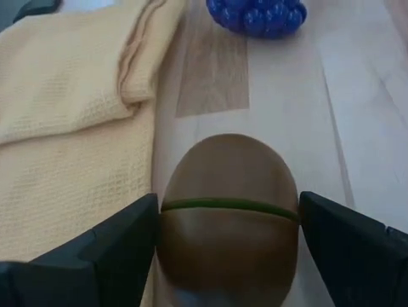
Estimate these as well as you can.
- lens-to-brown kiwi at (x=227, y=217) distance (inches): 3.2
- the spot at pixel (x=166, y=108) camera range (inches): 7.0
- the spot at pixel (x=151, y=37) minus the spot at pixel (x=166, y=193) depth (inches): 3.3
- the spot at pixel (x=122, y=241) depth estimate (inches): 2.8
